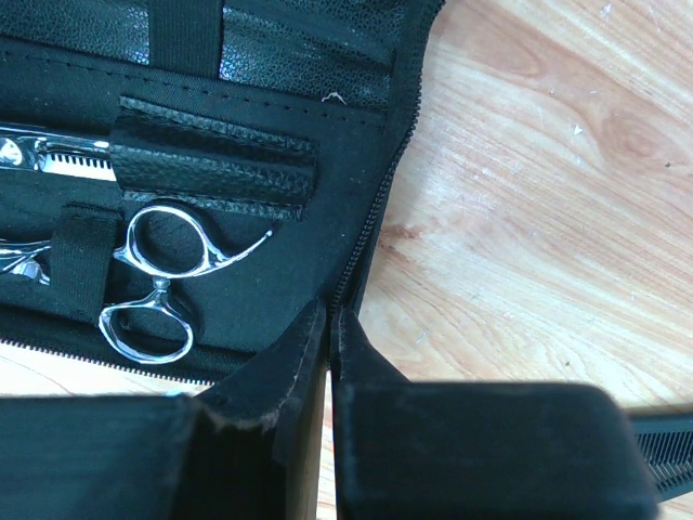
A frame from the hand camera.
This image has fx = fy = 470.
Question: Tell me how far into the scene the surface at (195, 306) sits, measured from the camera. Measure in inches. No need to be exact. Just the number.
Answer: 6

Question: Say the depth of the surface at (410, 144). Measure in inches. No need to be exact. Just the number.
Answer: 5

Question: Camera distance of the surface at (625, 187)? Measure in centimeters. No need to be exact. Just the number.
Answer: 14

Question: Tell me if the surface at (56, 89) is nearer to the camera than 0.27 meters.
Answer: Yes.

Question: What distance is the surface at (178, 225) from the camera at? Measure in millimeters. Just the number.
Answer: 137

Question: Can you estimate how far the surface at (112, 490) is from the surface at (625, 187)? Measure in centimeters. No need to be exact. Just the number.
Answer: 15

